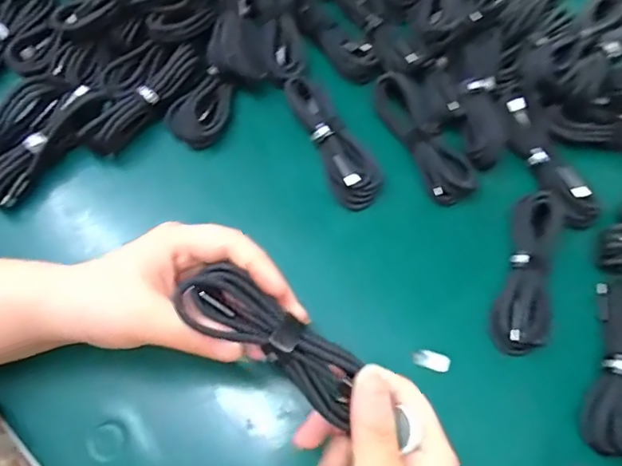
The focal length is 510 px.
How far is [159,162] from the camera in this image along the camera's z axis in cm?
39.8

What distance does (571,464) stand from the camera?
32.2 cm

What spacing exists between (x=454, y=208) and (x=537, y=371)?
0.123 m

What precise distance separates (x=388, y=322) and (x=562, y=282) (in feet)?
0.426

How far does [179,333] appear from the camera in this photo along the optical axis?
0.246 m

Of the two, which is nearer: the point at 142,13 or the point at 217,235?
the point at 217,235

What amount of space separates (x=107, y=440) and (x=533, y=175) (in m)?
0.342

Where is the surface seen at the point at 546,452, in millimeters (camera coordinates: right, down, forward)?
(150, 139, 328)

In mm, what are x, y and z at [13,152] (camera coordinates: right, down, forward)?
(-209, -56, 361)

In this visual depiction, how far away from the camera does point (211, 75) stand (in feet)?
1.309

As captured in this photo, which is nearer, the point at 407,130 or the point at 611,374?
the point at 611,374

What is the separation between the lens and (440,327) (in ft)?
1.165

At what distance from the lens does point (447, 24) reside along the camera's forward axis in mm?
392

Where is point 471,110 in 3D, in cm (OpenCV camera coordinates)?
(11.9, -9.1, 38.2)

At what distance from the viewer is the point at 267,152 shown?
39.2 centimetres

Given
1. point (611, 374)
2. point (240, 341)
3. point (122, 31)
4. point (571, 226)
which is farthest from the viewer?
point (122, 31)

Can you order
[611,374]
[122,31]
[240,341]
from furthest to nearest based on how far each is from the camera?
[122,31]
[611,374]
[240,341]

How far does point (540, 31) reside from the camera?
410 mm

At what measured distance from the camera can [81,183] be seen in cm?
38.7

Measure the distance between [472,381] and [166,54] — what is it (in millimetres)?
329

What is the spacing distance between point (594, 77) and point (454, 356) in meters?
0.215

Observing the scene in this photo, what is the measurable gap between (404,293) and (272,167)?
0.135 meters
